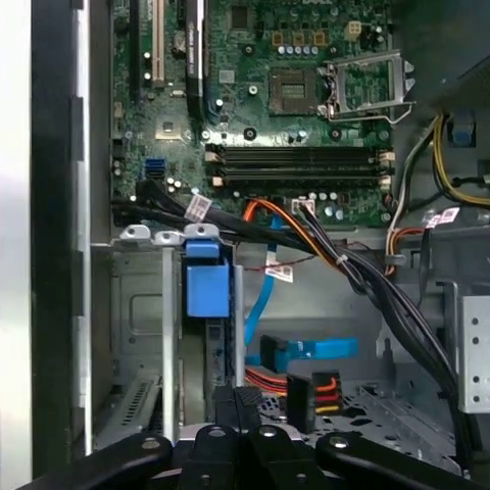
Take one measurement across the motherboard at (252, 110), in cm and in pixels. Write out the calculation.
Actual size ≈ 23.6 cm
Opposite edges: (113, 108), (386, 113)
Size in pixels = √((386 - 113)² + (113 - 108)²) = 273 px
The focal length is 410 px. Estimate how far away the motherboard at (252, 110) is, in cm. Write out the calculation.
Distance from the camera = focal length · actual size / size in pixels = 410 · 23.6 / 273 = 35.4 cm
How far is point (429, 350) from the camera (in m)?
0.248
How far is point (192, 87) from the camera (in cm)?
28.7
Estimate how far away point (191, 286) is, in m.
0.208
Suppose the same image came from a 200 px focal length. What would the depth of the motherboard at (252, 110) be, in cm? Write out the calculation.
Distance from the camera = focal length · actual size / size in pixels = 200 · 23.6 / 273 = 17.3 cm
